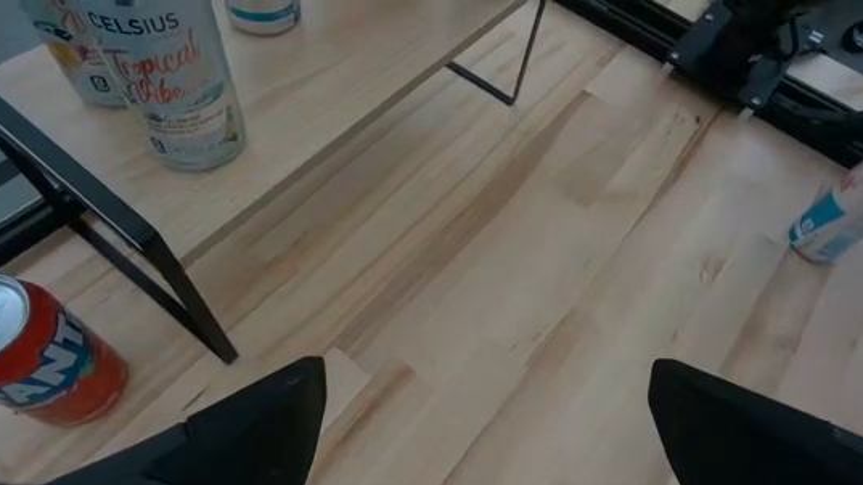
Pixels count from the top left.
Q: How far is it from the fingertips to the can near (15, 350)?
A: 11.6 inches
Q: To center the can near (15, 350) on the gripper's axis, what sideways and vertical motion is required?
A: left by 9.6 inches, down by 2.7 inches
